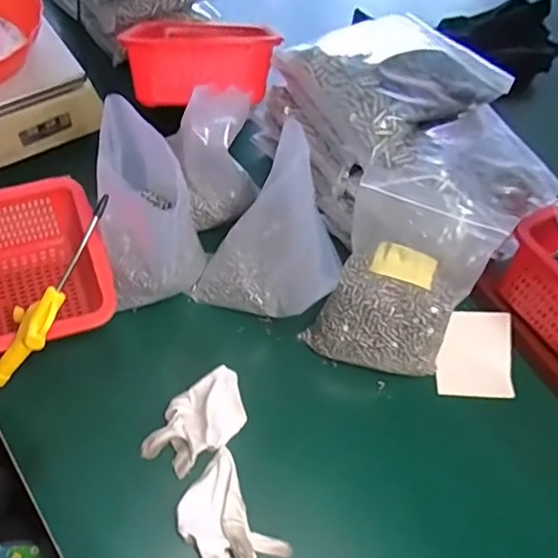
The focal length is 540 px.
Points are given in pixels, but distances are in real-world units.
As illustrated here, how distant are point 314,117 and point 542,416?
1.470 ft

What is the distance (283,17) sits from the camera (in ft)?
3.703

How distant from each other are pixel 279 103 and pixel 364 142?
0.171 m

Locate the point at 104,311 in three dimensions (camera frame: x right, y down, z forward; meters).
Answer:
(-0.193, 0.036, 0.577)

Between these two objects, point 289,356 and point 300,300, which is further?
point 289,356

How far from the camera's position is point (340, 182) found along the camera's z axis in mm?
724

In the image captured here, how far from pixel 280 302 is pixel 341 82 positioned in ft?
0.820

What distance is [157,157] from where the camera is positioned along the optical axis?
0.632 m

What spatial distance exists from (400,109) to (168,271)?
0.304 metres

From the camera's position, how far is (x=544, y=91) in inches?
41.29

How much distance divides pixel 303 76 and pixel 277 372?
0.352 meters

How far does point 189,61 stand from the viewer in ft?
2.360

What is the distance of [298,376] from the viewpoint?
26.94 inches

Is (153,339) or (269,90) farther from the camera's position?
(269,90)

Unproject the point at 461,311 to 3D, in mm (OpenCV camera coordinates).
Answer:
(229, 49, 743)

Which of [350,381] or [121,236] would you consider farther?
[350,381]

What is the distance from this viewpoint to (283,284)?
0.636m

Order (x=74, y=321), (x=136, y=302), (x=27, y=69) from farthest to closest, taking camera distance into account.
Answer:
(x=27, y=69)
(x=136, y=302)
(x=74, y=321)

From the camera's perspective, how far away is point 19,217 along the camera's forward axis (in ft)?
2.133

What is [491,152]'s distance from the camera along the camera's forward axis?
673 mm

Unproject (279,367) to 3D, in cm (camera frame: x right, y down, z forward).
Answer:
(-0.1, 11.5, 68.6)

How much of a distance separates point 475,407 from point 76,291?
1.658ft

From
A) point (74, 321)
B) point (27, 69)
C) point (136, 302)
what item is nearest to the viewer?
point (74, 321)
